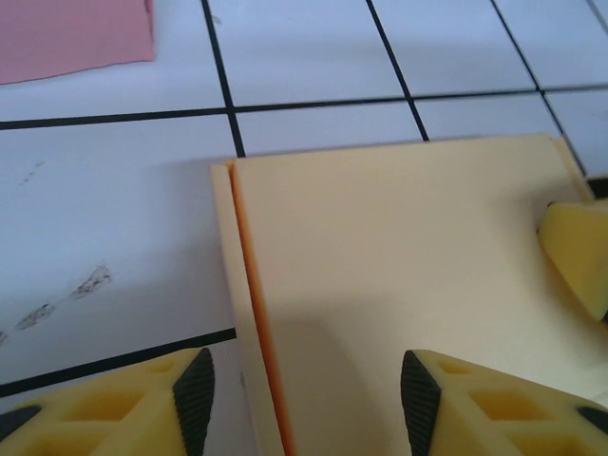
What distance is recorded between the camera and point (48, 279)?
133mm

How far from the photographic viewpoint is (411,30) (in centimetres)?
22.9

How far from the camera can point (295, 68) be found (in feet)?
0.641

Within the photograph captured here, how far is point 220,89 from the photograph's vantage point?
0.179 metres

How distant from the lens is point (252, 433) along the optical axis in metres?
0.132

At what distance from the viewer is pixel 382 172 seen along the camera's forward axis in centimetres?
11.5

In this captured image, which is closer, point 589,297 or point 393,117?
point 589,297

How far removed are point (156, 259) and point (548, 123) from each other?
0.782 feet

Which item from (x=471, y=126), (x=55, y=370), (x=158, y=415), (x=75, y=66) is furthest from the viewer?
(x=471, y=126)

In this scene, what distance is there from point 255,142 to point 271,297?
101 mm

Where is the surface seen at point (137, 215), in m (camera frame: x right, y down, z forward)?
(-0.066, -0.006, 0.149)

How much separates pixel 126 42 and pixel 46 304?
0.368ft

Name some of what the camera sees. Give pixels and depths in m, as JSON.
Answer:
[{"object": "worktop", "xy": [313, 57], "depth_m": 0.201}, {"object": "paper box", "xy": [408, 275], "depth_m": 0.104}]

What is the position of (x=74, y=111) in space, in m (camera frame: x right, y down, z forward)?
(-0.096, -0.050, 0.158)

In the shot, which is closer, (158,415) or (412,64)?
(158,415)

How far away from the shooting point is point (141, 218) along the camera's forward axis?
14.9cm

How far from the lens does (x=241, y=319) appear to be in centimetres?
9.2

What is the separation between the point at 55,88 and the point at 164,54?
0.050 meters
